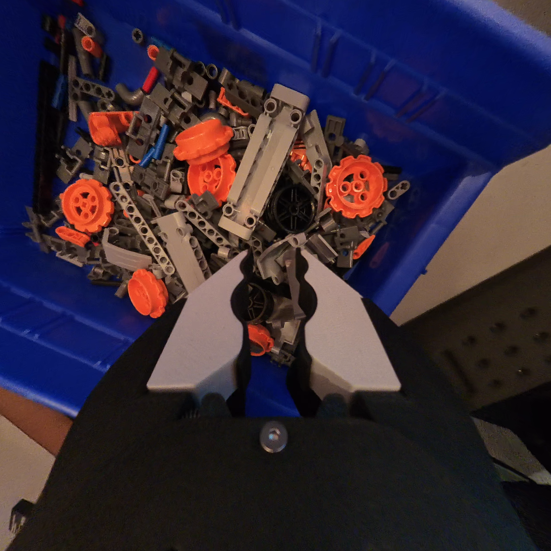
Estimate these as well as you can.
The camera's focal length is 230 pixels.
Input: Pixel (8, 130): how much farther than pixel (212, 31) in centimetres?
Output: 3.9 centimeters.
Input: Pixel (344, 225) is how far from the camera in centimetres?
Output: 16.5 centimeters.
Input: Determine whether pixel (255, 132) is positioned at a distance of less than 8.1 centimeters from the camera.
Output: No
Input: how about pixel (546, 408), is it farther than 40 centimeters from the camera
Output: No
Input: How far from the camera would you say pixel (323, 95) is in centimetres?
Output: That's 12.4 centimeters.
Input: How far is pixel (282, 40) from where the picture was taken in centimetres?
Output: Looks like 10.1 centimeters.
